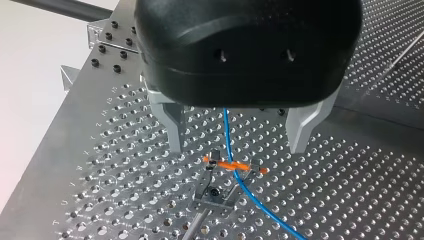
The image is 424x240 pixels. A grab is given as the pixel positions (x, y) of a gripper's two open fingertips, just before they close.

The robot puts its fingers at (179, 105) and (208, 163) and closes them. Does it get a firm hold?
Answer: No

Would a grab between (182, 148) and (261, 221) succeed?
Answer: Yes

